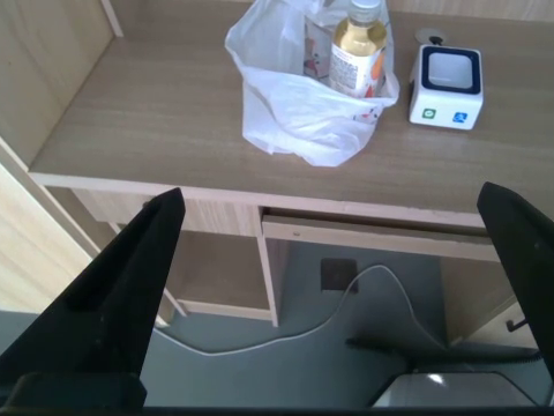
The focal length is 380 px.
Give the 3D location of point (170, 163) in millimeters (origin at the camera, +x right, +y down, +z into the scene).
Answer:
(-145, -59, 538)

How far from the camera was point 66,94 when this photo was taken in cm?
60.2

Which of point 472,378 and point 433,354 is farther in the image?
point 433,354

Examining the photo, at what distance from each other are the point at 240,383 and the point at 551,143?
2.853 feet

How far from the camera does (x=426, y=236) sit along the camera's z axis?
55.9 cm

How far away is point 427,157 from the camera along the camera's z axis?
531 mm

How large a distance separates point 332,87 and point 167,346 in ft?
2.800

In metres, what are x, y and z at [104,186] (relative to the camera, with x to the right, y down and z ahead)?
(-0.232, -0.028, 0.534)

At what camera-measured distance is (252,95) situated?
53.8cm

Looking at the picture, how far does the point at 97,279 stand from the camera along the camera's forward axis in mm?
89

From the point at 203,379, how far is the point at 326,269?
0.458 metres

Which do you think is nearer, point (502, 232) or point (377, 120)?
point (502, 232)

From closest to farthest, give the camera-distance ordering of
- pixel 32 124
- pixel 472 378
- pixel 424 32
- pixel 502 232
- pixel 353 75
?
pixel 502 232, pixel 353 75, pixel 32 124, pixel 424 32, pixel 472 378

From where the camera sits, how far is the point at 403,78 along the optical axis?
632 mm

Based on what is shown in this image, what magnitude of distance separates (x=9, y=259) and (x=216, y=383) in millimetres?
561

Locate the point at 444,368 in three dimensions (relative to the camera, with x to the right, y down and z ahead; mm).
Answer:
(446, 425, 1000)

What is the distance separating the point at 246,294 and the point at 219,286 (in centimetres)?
7.6

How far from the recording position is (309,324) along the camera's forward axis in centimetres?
108.5

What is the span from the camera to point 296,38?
0.638 m

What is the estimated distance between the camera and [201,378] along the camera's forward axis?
3.345 feet

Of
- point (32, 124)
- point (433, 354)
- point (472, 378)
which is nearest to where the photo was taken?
point (32, 124)

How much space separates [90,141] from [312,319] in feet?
2.498
